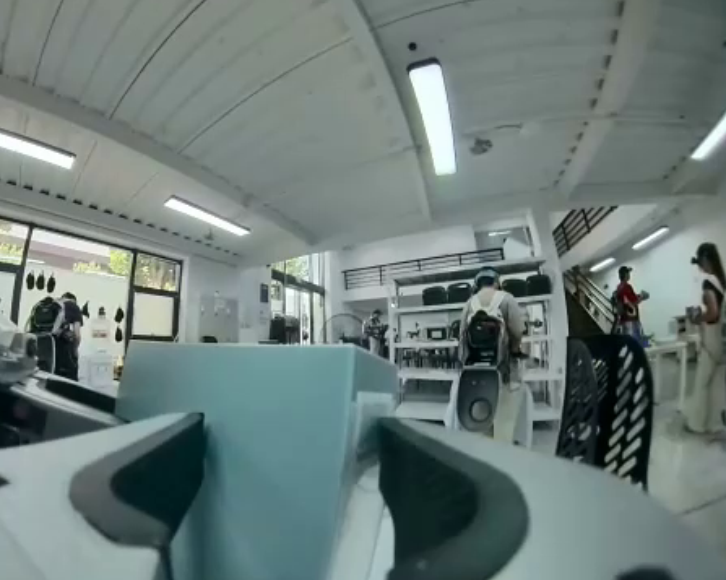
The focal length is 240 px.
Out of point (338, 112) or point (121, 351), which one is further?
point (121, 351)

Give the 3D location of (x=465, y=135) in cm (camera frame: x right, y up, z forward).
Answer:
(104.0, 144.8, 219.8)

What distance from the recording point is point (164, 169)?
1.71 metres

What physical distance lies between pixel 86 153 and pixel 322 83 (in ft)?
7.61

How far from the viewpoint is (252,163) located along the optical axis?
2179 millimetres

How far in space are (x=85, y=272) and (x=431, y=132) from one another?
4.46 m

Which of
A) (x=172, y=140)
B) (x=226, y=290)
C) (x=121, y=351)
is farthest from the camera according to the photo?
(x=226, y=290)

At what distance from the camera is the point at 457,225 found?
11.557 feet

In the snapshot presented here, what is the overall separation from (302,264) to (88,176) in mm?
4645

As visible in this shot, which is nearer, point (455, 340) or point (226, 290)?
point (455, 340)

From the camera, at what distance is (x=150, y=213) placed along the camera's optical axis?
2530 mm

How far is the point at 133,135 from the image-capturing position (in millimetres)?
1298

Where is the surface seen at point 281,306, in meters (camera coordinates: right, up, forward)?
(-1.830, -0.369, 5.352)

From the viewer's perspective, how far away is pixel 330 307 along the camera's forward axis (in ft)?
20.65

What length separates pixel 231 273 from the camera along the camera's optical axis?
450.7 cm

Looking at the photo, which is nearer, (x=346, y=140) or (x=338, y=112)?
(x=338, y=112)

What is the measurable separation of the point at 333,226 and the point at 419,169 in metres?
1.81

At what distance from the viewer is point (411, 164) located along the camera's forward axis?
92.10 inches

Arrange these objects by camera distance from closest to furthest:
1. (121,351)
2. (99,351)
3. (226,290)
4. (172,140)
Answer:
(172,140) < (99,351) < (121,351) < (226,290)

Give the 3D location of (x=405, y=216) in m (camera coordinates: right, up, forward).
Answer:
(0.653, 1.087, 3.729)

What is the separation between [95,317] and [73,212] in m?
1.52

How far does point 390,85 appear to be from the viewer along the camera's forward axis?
1437 mm

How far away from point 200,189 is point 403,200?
100.16 inches
